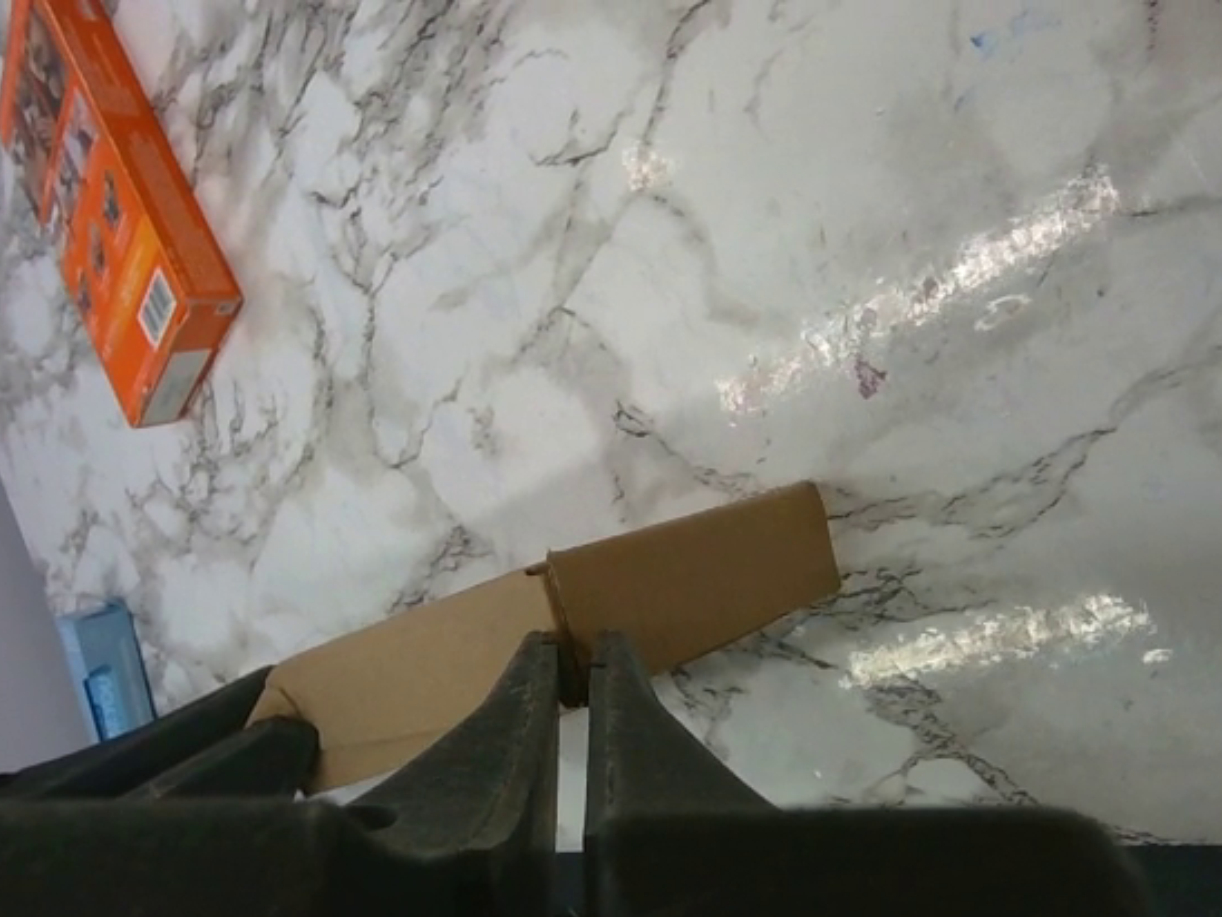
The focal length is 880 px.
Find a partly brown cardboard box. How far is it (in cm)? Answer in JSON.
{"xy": [694, 581], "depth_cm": 16.7}
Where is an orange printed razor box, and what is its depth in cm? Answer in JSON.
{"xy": [150, 280], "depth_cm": 35.0}
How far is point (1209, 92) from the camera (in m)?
0.14
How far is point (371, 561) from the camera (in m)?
0.34
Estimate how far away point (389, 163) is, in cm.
27.4
